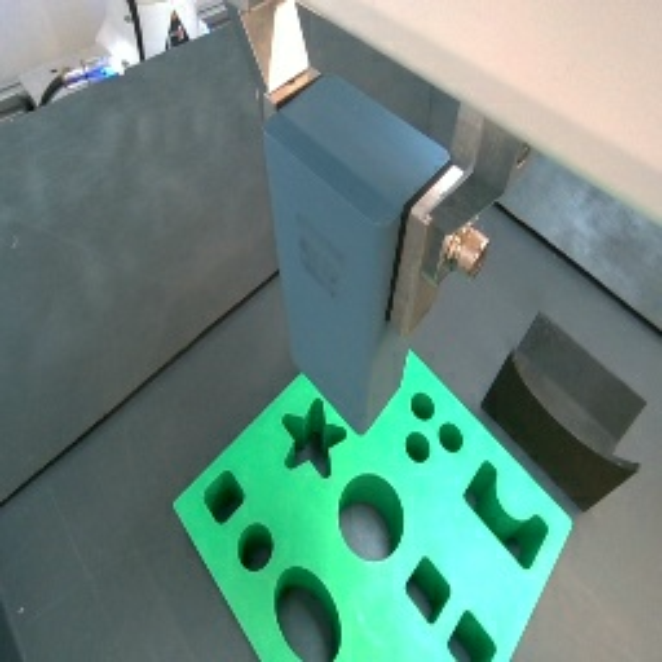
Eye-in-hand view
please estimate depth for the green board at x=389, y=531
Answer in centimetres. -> Approximately 36 cm.
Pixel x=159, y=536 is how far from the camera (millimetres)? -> Around 352 mm.
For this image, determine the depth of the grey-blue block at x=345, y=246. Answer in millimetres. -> 125 mm from the camera.
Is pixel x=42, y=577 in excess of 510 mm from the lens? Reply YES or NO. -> NO.
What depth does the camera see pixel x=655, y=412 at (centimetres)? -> It's roughly 44 cm from the lens.
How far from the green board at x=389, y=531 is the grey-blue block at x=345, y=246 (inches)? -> Roughly 11 in.
